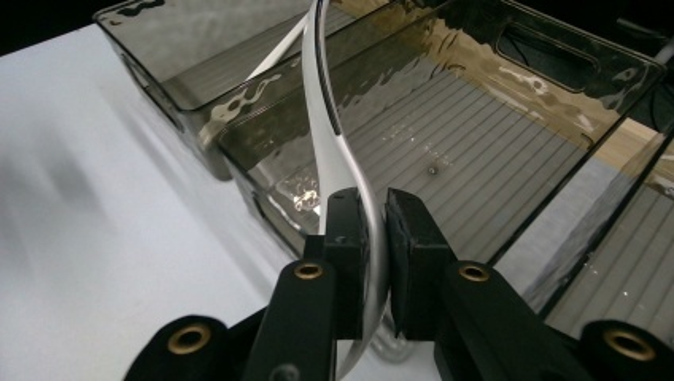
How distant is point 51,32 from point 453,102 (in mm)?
471

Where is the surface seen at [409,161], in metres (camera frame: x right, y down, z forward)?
(0.059, -0.024, 0.281)

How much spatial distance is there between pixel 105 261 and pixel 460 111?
30.7 cm

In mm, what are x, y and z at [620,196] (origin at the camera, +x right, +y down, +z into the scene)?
(152, 3, 183)

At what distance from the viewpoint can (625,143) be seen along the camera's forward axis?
0.268m

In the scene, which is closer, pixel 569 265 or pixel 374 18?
pixel 569 265

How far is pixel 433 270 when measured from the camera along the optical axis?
0.073m

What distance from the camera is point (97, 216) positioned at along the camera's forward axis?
10.21 inches

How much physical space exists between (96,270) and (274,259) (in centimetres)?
12.3

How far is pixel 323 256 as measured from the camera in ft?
0.248

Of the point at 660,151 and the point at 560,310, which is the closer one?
the point at 660,151

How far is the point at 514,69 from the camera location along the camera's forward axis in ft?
1.000

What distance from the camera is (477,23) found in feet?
1.010

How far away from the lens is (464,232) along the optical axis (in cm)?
24.4

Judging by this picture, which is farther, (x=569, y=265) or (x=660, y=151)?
(x=660, y=151)

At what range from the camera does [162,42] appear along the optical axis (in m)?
0.323

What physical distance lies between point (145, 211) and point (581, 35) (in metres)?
0.354
